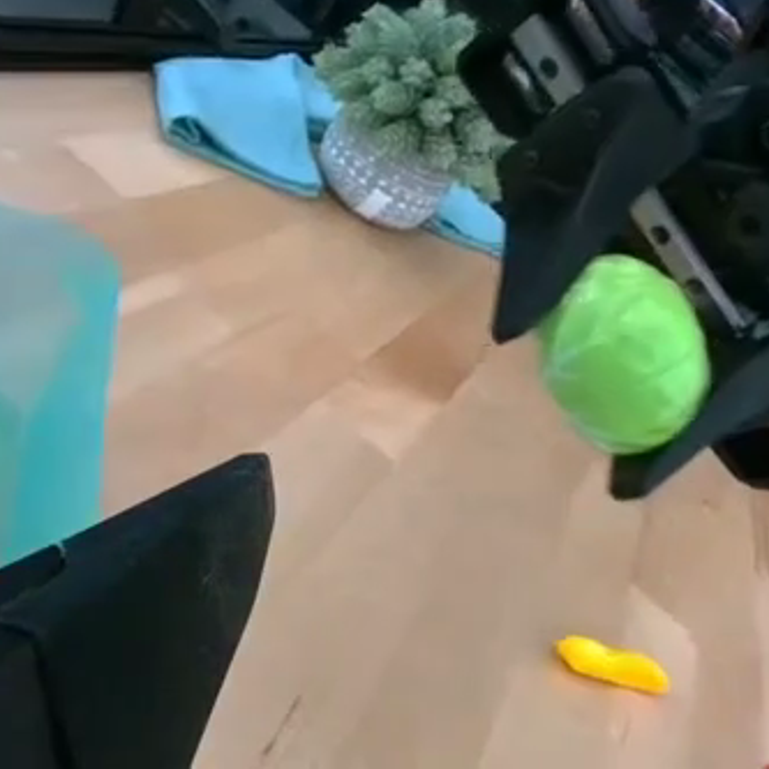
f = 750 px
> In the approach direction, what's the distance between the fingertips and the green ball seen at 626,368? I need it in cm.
7.1 centimetres.
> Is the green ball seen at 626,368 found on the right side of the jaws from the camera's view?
Yep.
